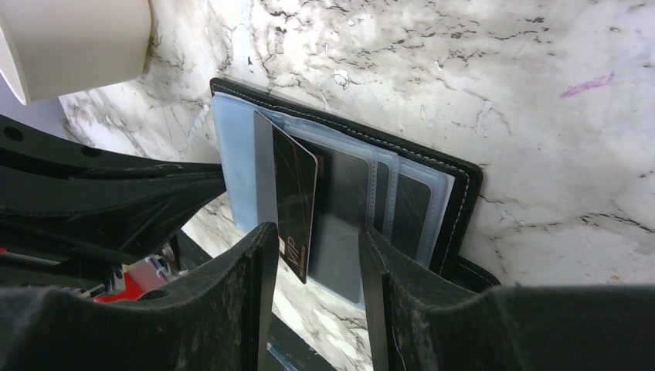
Along the gripper's pointing direction, the dark credit card @ (294, 160) lies ahead of the fingertips by 1.2 inches.
Taken left-right from the claw, the dark credit card @ (294, 160) is located 0.4 inches left.
